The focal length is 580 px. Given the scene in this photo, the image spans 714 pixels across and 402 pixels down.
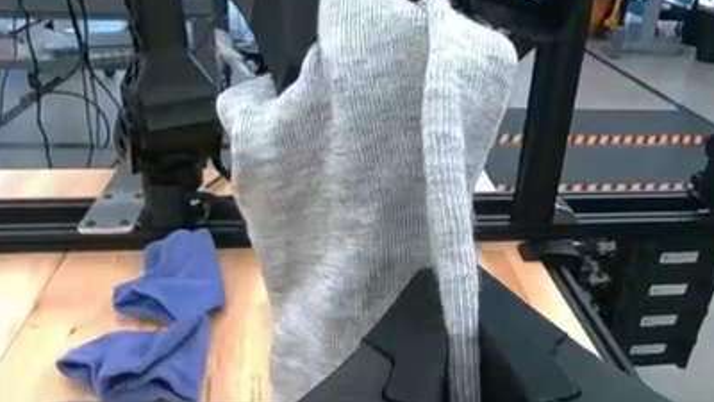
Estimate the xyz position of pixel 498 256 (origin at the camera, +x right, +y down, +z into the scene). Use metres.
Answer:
(0.145, 0.056, 0.580)

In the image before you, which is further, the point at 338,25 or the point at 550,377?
the point at 338,25

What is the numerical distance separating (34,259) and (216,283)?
184 mm

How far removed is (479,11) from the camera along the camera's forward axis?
0.20 meters

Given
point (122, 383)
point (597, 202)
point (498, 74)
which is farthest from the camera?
point (597, 202)

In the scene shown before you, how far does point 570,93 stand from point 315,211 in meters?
0.48

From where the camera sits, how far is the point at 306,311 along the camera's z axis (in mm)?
130

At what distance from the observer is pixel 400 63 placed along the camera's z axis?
0.346 ft

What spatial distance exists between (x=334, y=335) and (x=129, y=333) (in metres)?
0.38

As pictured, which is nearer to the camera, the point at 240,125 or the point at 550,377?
the point at 550,377

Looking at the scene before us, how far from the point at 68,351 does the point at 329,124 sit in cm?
42.2

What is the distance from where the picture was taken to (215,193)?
23.30 inches

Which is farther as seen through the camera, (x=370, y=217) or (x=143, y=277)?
(x=143, y=277)

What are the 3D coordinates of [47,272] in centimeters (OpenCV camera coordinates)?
(-27.8, 6.4, 54.3)

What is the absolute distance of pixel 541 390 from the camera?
0.06 meters

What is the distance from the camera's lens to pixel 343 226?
119 millimetres

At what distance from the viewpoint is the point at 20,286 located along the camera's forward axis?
524 mm

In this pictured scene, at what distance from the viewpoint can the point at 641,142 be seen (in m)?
2.61

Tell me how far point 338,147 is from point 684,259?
0.64 meters

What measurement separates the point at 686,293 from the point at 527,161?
0.27 meters

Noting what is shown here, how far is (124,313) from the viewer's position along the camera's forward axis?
1.617ft

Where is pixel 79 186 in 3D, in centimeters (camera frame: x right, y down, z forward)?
(-31.1, -1.6, 67.3)

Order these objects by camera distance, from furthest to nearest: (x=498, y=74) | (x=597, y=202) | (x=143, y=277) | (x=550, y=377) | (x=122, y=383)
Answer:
(x=597, y=202) → (x=143, y=277) → (x=122, y=383) → (x=498, y=74) → (x=550, y=377)
